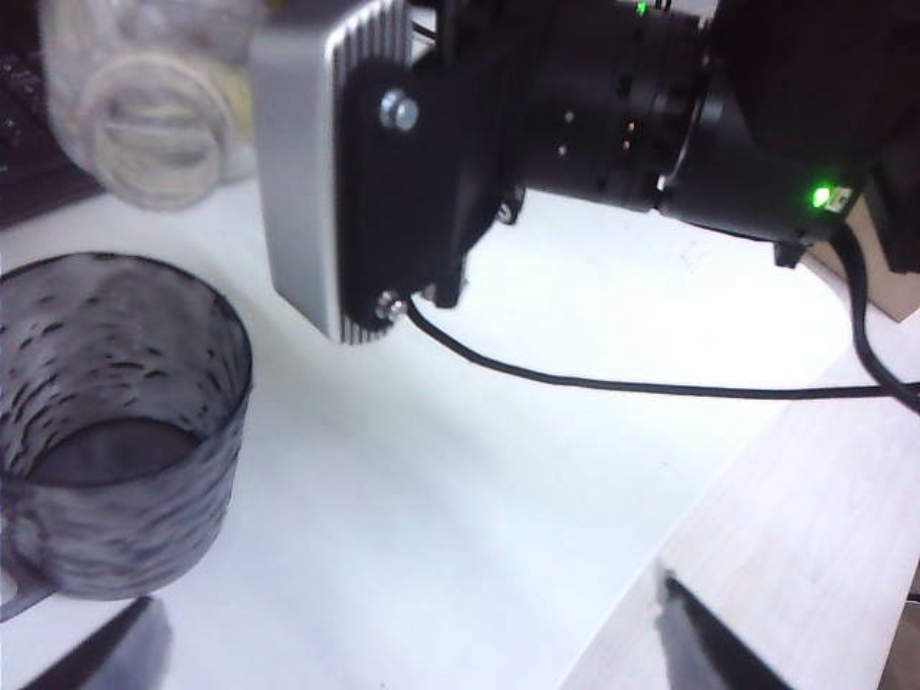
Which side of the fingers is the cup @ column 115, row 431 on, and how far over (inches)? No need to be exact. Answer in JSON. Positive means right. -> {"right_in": -5}
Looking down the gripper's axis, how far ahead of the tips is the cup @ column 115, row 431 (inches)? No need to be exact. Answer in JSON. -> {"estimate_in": 6}
